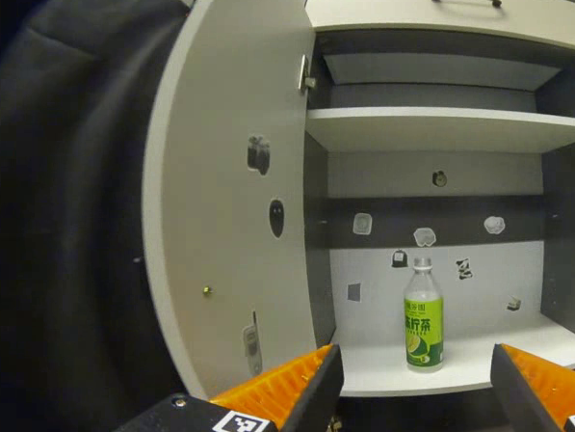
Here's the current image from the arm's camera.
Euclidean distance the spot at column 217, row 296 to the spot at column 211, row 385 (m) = 0.07
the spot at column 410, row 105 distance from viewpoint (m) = 0.59
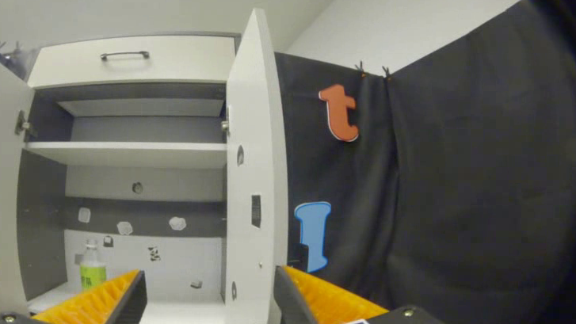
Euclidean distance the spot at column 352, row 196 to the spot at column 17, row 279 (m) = 1.10
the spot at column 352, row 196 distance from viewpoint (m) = 1.01
